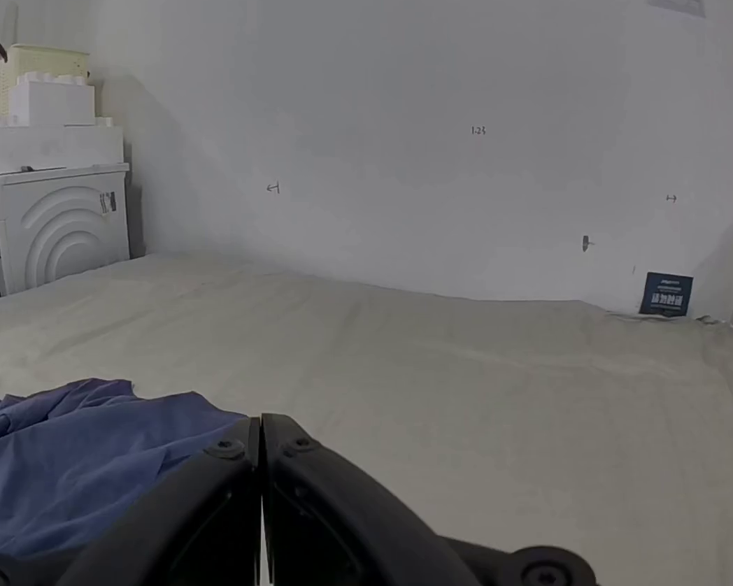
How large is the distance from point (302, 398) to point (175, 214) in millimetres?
1145

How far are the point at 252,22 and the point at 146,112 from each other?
1.939 feet

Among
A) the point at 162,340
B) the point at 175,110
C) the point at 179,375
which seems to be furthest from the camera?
the point at 175,110

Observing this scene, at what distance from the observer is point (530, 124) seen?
1.013 metres

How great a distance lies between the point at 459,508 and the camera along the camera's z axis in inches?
16.31

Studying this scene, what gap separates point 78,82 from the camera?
999mm

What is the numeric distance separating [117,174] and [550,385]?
1.497 m

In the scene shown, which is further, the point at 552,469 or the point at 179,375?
the point at 179,375

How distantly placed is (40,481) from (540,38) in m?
1.421

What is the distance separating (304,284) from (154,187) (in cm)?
82.5

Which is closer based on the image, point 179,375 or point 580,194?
point 179,375

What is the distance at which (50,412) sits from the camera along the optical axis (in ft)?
1.383

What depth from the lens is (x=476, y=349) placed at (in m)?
0.799

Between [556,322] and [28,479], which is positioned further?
[556,322]

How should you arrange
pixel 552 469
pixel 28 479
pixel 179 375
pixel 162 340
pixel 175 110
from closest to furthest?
pixel 28 479, pixel 552 469, pixel 179 375, pixel 162 340, pixel 175 110

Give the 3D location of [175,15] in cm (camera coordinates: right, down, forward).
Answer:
(-68.7, -107.4, 114.6)

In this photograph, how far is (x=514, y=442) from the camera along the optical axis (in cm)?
52.7

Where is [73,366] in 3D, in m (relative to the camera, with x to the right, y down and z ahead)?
(-0.498, 0.144, 0.555)

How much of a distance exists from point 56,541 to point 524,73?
1.338 m

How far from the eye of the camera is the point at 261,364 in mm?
673

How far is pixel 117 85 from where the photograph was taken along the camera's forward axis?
1.301 meters

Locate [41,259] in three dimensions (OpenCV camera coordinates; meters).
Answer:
(-1.012, -0.082, 0.956)

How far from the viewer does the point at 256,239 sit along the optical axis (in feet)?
4.397
